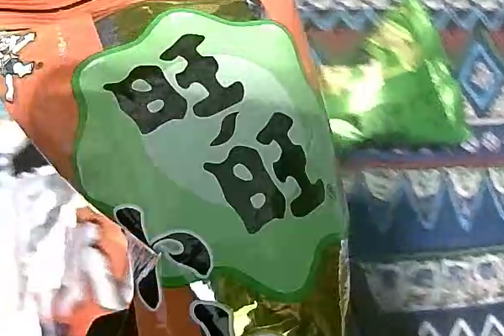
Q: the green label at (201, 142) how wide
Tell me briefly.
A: Roughly 4.6 centimetres.
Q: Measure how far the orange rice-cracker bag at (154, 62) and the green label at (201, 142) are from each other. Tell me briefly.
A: Around 1.9 centimetres, point to point.
